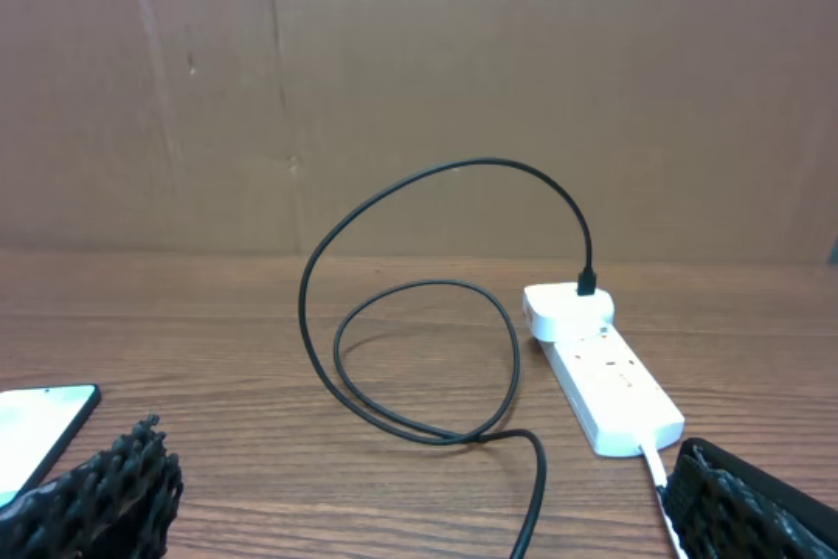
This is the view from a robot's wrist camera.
Question: I want to know the distance between the gripper fingertips and the phone at (2, 451). (in meters)
Answer: 0.370

